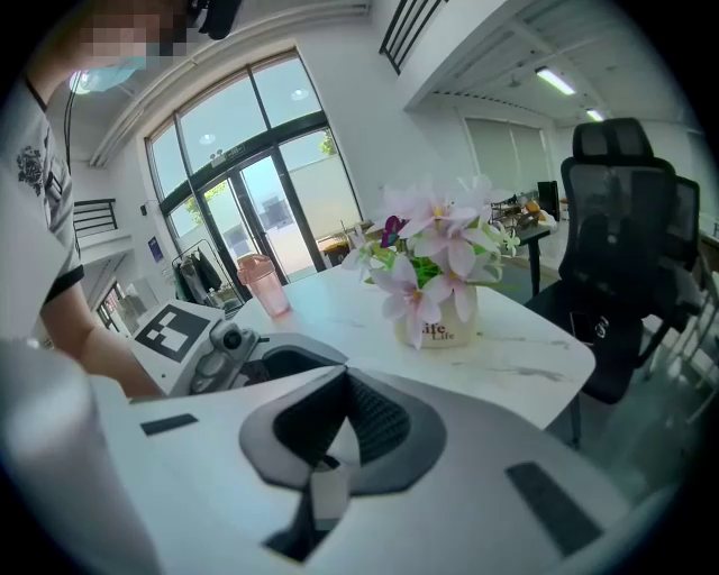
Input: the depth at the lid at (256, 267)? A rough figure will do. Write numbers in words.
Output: Thirty-nine centimetres
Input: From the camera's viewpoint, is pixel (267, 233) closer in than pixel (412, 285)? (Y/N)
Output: N
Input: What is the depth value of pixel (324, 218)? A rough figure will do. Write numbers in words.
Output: Two hundred fifty-nine centimetres
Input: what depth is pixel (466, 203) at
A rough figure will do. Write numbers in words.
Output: Eleven centimetres
